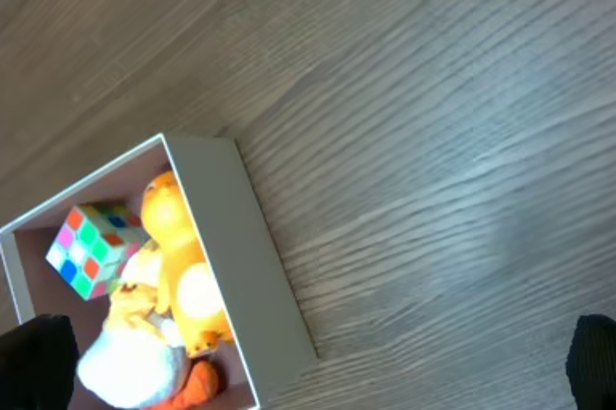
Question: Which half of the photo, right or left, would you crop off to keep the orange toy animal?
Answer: Right.

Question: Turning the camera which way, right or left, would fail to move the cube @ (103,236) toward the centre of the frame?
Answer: Right.

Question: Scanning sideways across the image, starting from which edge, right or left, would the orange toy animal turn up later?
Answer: Right.

